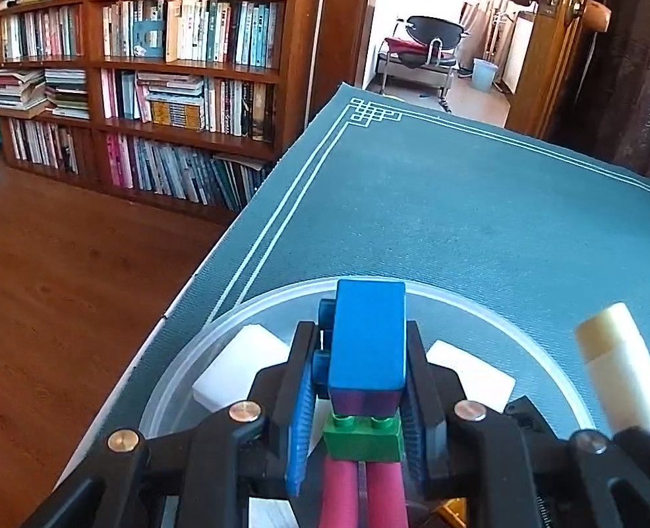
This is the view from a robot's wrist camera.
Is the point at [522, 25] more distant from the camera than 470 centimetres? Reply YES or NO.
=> NO.
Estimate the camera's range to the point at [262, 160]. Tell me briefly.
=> In this image, the depth of the point at [262, 160] is roughly 126.0 centimetres.
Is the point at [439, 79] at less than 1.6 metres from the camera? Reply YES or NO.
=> NO.
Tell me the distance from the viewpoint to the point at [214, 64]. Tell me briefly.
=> The distance from the camera to the point at [214, 64] is 111.3 centimetres.
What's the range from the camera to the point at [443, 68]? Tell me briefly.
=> The point at [443, 68] is at a depth of 259.7 centimetres.
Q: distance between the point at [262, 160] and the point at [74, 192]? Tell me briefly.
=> The point at [74, 192] lies at a distance from the point at [262, 160] of about 89.5 centimetres.
